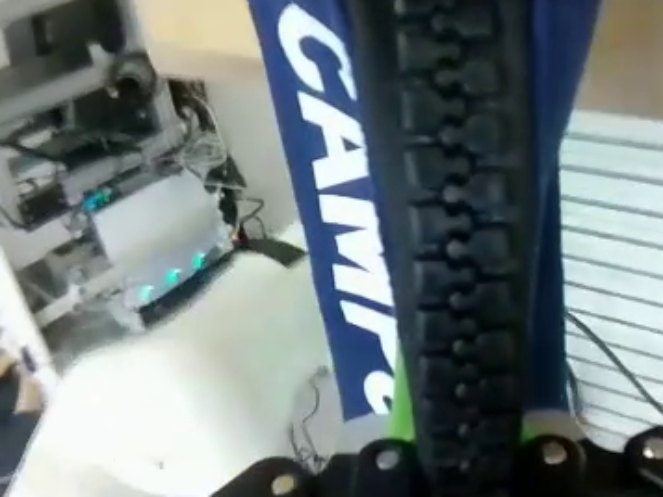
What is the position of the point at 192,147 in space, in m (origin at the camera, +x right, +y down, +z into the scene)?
(-0.482, -0.341, 2.242)

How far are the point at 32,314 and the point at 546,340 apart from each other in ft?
6.934

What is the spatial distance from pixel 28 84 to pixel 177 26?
163.5 cm

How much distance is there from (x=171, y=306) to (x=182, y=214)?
38.1cm

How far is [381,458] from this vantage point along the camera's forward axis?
11.3 centimetres

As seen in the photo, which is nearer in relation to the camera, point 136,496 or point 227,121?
point 136,496

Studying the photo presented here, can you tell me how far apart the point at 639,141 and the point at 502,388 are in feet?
1.484

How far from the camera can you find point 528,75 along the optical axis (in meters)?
0.078

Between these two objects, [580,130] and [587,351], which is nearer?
[580,130]

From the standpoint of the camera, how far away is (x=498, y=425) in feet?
0.327

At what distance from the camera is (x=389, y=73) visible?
81 mm

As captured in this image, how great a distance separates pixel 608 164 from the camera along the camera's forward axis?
50.9 centimetres

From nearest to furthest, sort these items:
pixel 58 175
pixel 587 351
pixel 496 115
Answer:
pixel 496 115, pixel 587 351, pixel 58 175

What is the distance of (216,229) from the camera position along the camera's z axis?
2.417m

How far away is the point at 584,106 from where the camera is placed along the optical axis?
13.84 inches

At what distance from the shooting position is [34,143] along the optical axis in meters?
2.003

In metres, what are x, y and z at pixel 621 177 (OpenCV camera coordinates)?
(0.236, -0.057, 0.506)

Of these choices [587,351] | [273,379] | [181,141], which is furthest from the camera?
[181,141]

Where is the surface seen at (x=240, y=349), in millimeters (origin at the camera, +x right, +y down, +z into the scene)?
(-63, 69, 450)

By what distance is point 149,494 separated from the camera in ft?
1.378

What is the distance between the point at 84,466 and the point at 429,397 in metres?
0.386

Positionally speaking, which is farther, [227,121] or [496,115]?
[227,121]

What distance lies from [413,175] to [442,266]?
1.3 centimetres
